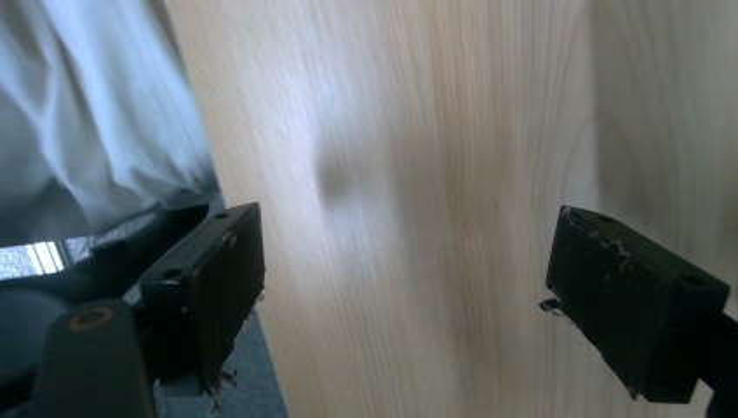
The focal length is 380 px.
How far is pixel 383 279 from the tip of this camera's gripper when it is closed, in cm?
3.4

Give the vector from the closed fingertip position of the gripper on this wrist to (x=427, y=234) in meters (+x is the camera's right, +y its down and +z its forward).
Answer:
(0.012, 0.002, 0.019)

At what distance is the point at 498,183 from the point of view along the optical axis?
0.404 feet

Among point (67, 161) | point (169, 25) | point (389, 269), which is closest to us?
point (389, 269)

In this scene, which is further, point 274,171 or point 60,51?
point 60,51

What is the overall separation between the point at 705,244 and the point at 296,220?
5.29 inches

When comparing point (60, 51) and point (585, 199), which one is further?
point (60, 51)

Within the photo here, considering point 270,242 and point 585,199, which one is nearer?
point 585,199

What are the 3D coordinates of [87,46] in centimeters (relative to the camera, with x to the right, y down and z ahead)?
(-11.7, -6.8, 15.7)

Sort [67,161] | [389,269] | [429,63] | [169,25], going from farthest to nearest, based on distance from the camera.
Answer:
[67,161], [169,25], [389,269], [429,63]

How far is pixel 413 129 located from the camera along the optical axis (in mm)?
122

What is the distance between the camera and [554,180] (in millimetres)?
120

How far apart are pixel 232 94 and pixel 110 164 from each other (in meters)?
0.114

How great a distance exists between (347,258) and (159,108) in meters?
0.120

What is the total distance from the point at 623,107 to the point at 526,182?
0.034m

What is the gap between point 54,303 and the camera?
0.155 meters

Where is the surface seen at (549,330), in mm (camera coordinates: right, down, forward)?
(65, 44, 136)

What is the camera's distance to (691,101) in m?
0.108

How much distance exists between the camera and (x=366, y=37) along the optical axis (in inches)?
4.57

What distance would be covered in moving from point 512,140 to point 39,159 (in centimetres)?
22.9

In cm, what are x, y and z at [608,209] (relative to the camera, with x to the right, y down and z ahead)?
(7.7, 0.0, 12.0)

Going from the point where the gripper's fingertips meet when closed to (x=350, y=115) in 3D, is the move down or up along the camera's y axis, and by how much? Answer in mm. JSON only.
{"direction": "up", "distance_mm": 37}

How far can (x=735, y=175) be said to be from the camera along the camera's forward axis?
11.2 centimetres

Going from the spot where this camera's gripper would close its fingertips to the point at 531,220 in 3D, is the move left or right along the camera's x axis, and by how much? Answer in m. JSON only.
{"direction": "right", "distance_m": 0.045}

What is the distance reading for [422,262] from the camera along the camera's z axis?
0.443ft

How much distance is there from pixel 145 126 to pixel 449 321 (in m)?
0.167

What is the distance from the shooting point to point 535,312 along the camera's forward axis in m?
0.134
